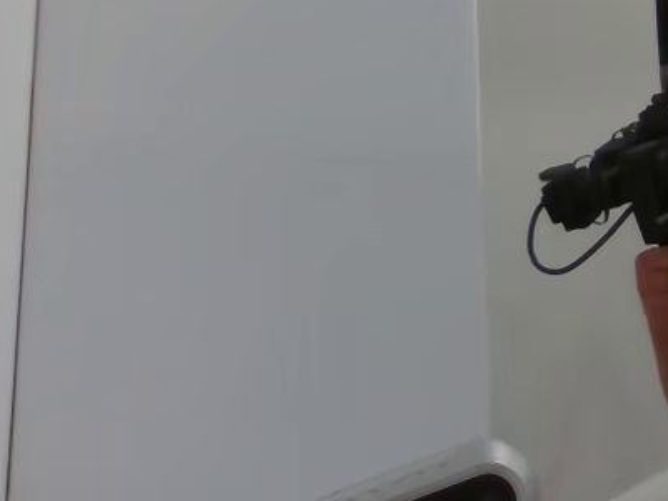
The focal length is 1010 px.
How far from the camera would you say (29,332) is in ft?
2.78

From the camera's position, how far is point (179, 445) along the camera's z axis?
0.81 metres

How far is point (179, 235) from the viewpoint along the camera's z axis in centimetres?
85.3

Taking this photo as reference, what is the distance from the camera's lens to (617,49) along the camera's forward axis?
192.9cm

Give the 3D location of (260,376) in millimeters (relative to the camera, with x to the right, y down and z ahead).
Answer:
(-59, 102, 814)

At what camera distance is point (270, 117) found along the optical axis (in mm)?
867

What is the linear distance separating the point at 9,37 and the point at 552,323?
1.21 meters

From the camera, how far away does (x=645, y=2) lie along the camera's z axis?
194.2 centimetres

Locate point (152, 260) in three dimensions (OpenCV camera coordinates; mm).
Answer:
(-151, 9, 850)

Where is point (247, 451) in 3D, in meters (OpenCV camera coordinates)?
(-0.069, 0.160, 0.801)

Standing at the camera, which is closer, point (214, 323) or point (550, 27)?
point (214, 323)

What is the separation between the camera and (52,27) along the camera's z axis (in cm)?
91.5

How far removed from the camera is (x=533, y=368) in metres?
1.81

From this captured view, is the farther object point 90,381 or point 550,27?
point 550,27

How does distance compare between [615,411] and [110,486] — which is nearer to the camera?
[110,486]

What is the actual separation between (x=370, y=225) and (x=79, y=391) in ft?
0.90

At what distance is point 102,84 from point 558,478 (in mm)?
1179

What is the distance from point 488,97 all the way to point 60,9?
115.2cm

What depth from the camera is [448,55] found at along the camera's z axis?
0.86m

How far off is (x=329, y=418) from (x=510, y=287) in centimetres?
110.1

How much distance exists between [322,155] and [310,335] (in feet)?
0.50
